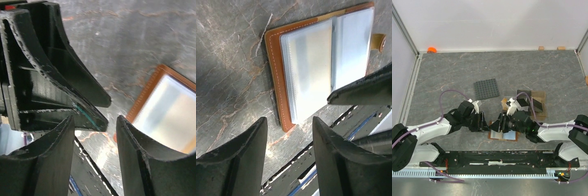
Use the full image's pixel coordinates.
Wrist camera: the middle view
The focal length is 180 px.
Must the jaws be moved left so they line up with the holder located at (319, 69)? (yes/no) No
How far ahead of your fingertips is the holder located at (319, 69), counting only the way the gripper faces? About 5.9 cm along the axis.
